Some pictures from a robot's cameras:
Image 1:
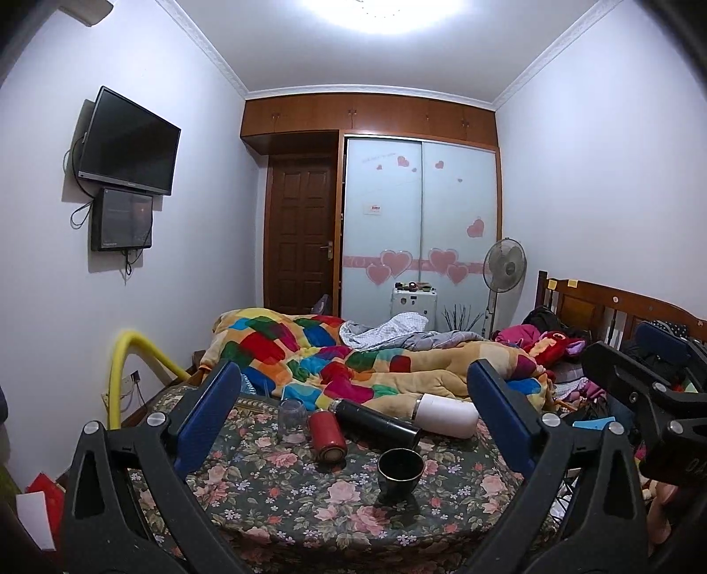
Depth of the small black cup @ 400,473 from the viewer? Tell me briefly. Close to 371 mm.
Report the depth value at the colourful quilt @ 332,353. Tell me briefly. It's 1116 mm away.
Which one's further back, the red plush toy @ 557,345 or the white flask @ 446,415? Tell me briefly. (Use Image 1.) The red plush toy, it's more distant.
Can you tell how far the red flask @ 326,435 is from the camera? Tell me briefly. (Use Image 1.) Around 456 mm.
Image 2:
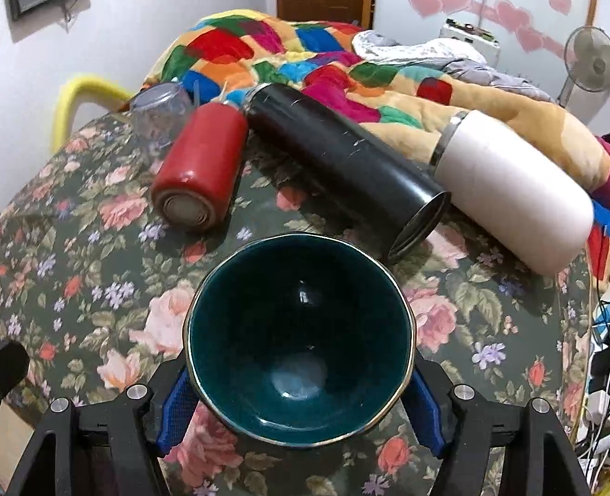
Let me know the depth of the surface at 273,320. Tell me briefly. Depth: 125 mm.
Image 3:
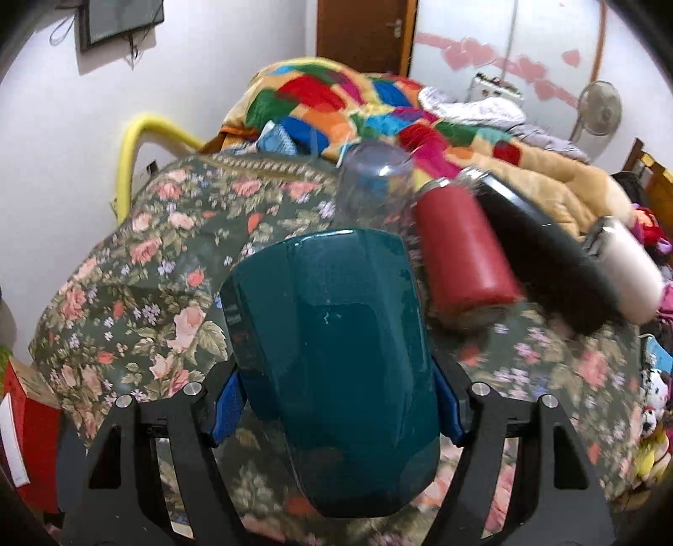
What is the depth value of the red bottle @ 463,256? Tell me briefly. I'd say 156 mm.
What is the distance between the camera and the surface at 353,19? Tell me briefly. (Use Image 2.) I'd estimate 1887 mm.
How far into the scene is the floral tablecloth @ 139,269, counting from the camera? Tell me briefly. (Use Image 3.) Looks like 243 mm.
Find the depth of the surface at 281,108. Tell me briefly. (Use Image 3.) Estimated at 508 mm.
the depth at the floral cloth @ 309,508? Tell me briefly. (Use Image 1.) Roughly 329 mm.
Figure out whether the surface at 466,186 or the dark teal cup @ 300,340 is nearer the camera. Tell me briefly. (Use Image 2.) the dark teal cup @ 300,340
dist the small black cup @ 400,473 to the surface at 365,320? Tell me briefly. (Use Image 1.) It comes to 2122 mm.
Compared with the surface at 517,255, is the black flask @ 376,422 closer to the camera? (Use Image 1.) Yes.
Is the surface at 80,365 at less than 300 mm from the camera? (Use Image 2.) Yes.
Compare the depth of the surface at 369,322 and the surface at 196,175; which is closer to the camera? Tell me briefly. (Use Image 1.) Going with the surface at 196,175.
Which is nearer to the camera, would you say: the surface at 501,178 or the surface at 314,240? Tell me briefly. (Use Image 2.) The surface at 314,240 is closer to the camera.
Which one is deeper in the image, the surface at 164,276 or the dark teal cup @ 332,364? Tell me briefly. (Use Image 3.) That would be the surface at 164,276.
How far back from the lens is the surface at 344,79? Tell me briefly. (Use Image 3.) The surface at 344,79 sits about 622 mm away.
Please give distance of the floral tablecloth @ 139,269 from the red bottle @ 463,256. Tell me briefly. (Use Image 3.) Just about 330 mm.
